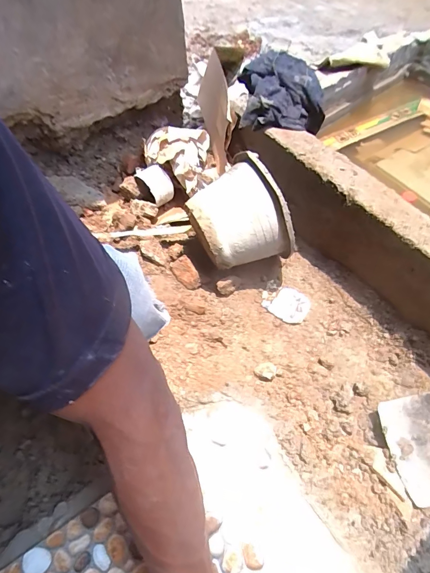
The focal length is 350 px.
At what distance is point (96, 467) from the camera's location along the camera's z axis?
0.490 metres

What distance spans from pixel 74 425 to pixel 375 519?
1.563ft

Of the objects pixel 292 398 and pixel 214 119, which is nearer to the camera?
pixel 292 398

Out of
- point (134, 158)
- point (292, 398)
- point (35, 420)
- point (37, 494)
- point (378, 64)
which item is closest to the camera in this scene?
point (37, 494)

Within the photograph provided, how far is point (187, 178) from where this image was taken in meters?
0.767

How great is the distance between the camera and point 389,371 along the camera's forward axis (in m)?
0.671

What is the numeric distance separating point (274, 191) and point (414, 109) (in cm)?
69.7

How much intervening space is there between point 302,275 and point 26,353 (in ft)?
2.174

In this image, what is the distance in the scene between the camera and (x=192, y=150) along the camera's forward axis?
76.2 cm

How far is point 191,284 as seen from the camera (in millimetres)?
736

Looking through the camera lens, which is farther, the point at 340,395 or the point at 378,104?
the point at 378,104

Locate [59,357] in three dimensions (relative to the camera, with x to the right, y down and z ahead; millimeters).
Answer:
(-84, 38, 185)

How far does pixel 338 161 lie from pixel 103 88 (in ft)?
1.714

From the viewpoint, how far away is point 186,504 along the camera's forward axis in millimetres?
266

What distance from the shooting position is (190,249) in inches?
32.25

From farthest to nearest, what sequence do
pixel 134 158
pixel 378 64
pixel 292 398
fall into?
pixel 378 64
pixel 134 158
pixel 292 398

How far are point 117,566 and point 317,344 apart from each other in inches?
19.06

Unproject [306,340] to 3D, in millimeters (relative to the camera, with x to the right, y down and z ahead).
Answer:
(188, 111, 707)

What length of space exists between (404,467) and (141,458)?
523mm

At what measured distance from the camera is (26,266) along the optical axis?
0.164 meters

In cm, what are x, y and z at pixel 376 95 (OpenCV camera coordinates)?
(47.9, -56.6, 102.5)

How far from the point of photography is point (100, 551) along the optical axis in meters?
0.433

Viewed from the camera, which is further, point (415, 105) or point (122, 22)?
point (415, 105)
